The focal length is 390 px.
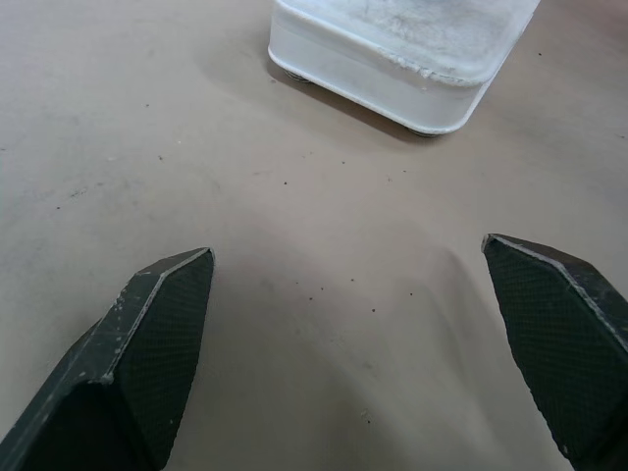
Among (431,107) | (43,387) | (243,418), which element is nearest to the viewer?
(43,387)

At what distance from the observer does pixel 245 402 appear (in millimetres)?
88

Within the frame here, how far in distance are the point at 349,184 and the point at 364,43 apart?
0.156 ft

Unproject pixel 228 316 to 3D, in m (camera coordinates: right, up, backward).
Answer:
(-0.022, -0.020, -0.099)

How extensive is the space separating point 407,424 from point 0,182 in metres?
0.132

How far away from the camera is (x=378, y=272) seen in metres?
0.111

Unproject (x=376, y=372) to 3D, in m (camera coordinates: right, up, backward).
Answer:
(0.015, -0.034, -0.096)

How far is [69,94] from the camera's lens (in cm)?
13.7

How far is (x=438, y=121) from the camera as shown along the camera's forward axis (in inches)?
5.35

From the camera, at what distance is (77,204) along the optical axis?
0.112 meters

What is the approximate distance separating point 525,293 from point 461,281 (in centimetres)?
3.0

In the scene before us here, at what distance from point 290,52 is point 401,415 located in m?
0.127

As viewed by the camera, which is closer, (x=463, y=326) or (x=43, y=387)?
(x=43, y=387)

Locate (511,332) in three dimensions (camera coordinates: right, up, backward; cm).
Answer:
(4.5, -2.2, -8.8)

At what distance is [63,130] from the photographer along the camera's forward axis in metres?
0.127

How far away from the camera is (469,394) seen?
94mm

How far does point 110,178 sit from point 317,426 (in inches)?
3.69

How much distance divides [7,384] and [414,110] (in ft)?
0.454

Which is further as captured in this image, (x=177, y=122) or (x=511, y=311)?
(x=177, y=122)

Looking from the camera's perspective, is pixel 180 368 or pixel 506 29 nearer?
pixel 180 368

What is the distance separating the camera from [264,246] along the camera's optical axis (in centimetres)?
11.2

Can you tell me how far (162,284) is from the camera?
0.072 meters

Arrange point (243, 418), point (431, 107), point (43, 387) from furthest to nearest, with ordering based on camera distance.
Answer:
point (431, 107) > point (243, 418) > point (43, 387)
